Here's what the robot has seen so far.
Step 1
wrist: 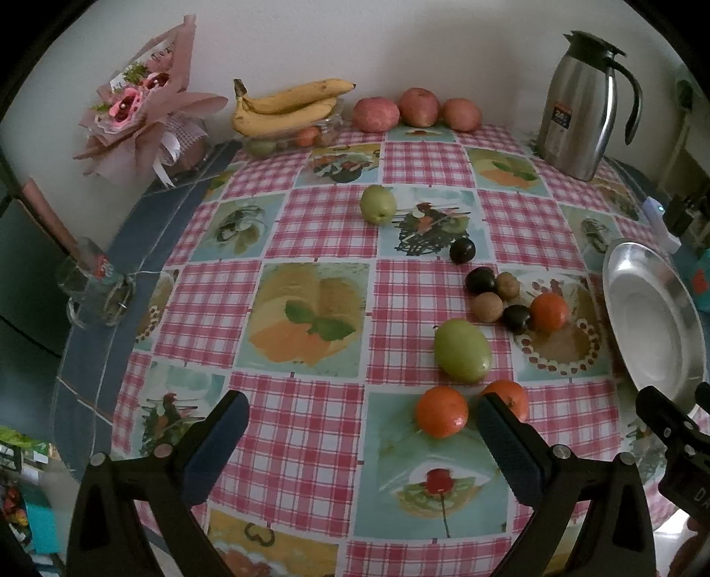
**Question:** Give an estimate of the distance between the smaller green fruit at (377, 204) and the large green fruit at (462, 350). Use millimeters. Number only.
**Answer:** 169

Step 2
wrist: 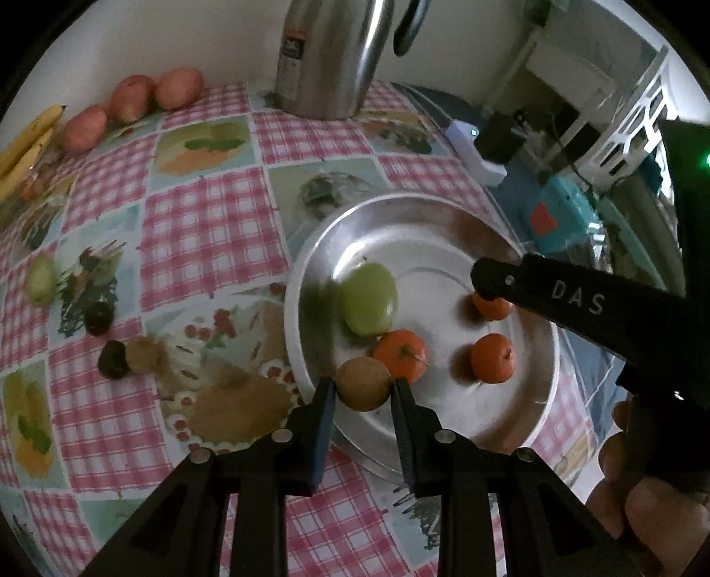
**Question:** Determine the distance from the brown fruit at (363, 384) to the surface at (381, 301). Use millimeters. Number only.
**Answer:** 70

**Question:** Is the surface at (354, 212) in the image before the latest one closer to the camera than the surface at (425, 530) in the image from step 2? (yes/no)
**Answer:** No.

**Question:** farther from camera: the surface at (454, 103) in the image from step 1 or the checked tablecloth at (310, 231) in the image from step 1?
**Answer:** surface at (454, 103) in the image from step 1

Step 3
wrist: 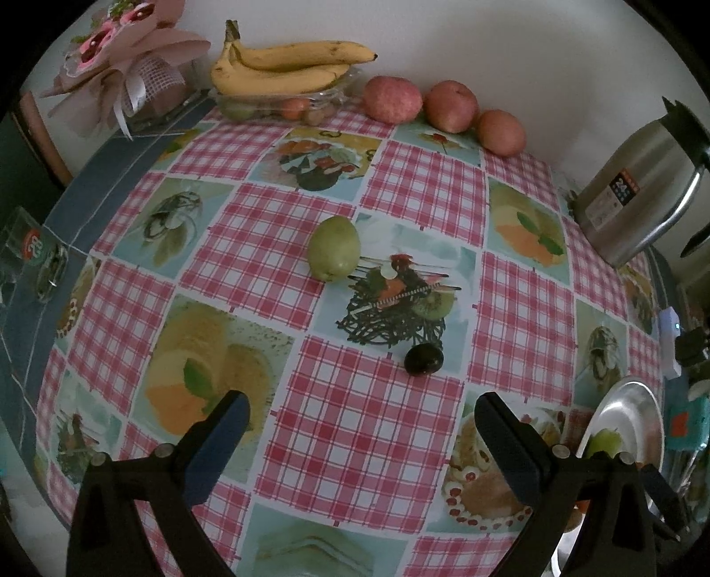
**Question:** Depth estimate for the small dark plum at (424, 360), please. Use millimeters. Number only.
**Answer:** 174

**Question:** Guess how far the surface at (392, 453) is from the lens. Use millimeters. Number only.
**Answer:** 170

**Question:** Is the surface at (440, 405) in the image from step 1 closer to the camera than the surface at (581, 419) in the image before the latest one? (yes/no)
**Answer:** Yes.

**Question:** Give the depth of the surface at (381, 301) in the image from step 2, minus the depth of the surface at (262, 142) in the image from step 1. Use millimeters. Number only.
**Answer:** -207

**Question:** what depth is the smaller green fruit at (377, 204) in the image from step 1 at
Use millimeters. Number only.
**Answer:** 263

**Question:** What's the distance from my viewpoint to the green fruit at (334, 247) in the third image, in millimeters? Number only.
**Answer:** 183

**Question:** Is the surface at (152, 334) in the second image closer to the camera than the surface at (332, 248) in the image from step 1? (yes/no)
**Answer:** Yes.

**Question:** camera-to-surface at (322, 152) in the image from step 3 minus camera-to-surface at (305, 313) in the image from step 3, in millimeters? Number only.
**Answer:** 60

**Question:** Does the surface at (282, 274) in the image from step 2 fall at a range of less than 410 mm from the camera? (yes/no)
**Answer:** Yes.

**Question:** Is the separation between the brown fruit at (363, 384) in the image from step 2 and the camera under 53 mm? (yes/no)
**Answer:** No.

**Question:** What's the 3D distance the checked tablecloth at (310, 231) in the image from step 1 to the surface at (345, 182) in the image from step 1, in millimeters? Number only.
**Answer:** 95

